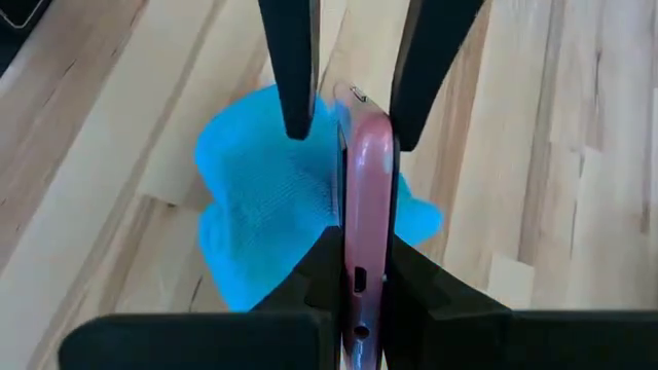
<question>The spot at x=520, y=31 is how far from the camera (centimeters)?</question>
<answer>34.5 centimeters</answer>
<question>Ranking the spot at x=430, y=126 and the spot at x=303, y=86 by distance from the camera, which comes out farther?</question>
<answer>the spot at x=430, y=126</answer>
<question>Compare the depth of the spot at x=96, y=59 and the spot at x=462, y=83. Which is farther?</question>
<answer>the spot at x=462, y=83</answer>
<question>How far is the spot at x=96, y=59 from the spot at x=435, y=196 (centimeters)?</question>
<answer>27.1 centimeters</answer>
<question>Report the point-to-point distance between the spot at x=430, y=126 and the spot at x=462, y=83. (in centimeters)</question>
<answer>6.0 centimeters</answer>
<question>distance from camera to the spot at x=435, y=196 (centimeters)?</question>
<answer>27.7 centimeters</answer>
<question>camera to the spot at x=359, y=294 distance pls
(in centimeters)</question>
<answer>7.6 centimeters</answer>
